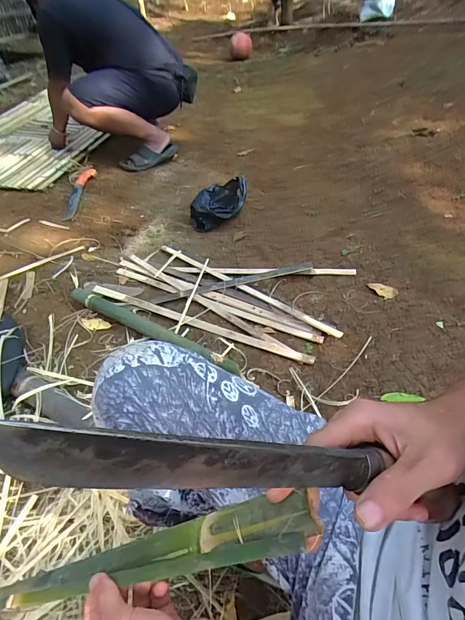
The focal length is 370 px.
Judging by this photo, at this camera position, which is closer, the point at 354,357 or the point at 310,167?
the point at 354,357

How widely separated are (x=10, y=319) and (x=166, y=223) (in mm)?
660

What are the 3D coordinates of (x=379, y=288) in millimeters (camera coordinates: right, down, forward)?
(430, -63, 1089)

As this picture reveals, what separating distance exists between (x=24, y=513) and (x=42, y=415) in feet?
0.70

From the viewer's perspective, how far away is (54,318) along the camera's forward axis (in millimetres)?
1086

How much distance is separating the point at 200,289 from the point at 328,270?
0.40 metres

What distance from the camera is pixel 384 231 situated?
1.30 meters

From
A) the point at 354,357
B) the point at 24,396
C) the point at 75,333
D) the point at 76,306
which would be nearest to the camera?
the point at 24,396

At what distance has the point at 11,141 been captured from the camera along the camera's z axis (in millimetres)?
2217

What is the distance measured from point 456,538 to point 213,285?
926mm

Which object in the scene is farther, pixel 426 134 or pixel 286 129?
pixel 286 129

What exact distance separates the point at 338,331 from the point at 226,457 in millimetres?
832

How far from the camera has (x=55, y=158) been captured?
1.94 m

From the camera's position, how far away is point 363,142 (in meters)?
1.79

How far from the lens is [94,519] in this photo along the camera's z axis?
701 millimetres

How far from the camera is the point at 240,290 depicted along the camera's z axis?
1130 millimetres

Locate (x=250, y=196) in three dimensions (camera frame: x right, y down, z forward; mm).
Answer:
(77, -482, 1584)

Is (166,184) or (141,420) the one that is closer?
(141,420)

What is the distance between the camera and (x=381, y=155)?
1.70 metres

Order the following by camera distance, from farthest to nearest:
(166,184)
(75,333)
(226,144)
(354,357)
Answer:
(226,144) → (166,184) → (75,333) → (354,357)

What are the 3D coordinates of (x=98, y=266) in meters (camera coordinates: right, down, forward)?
(-0.459, -0.149, 1.274)

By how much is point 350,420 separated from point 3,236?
161.4 centimetres

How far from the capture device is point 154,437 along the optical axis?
0.18 m
